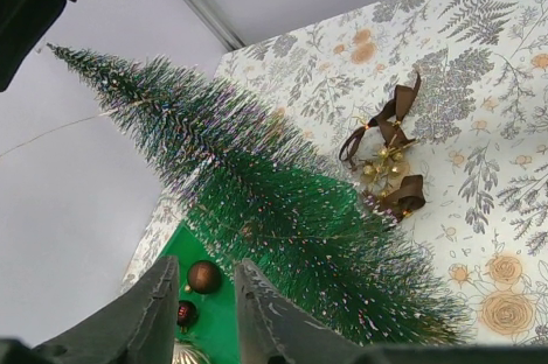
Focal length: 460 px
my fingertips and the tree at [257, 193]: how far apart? The fingertips are 135 mm from the tree at [257, 193].
